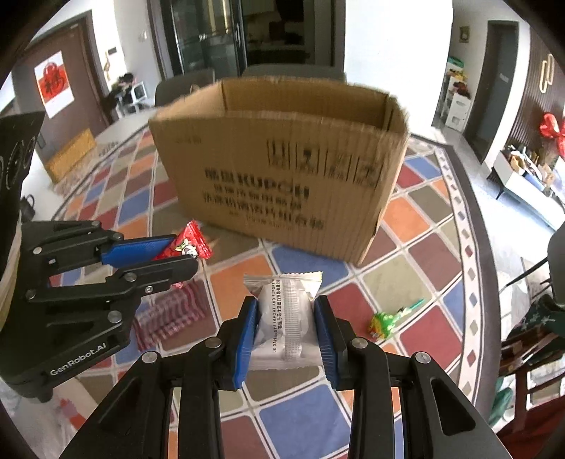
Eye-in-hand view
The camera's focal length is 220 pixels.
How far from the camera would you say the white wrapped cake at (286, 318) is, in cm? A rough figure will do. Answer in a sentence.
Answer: From the viewpoint of this photo, the white wrapped cake at (286, 318) is 10 cm away.
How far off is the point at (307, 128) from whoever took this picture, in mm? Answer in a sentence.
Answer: In camera coordinates, the point at (307, 128) has a depth of 121 mm.
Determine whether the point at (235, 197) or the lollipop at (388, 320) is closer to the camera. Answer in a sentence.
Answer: Of the two, the point at (235, 197) and the lollipop at (388, 320), the one nearest the camera is the lollipop at (388, 320).
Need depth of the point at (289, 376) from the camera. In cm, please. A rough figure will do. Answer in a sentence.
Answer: The estimated depth of the point at (289, 376) from the camera is 17 cm.
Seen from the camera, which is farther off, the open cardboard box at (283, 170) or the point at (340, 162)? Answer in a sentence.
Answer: In terms of distance to the camera, between the open cardboard box at (283, 170) and the point at (340, 162) the larger belongs to the open cardboard box at (283, 170).
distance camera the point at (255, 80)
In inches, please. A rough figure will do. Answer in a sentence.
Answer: Seen from the camera, the point at (255, 80) lies at a depth of 9 in.
